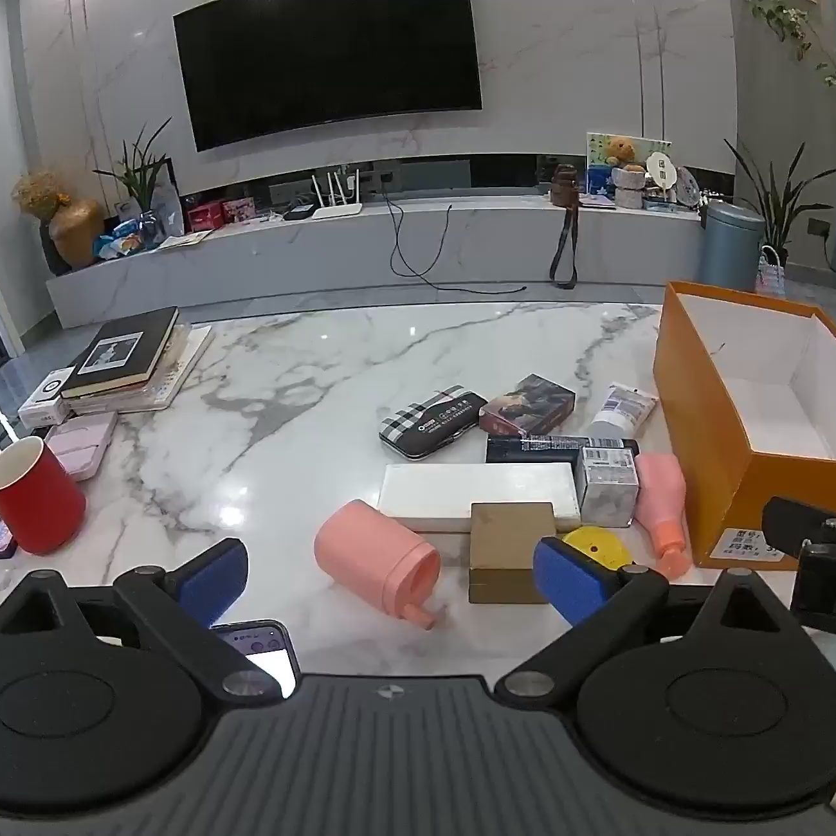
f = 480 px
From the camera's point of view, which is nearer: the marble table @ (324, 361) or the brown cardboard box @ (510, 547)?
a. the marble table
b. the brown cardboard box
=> b
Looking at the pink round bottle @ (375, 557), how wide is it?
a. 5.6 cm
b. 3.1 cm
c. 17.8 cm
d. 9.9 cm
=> a
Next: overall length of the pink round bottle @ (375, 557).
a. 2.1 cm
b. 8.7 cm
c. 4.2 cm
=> b
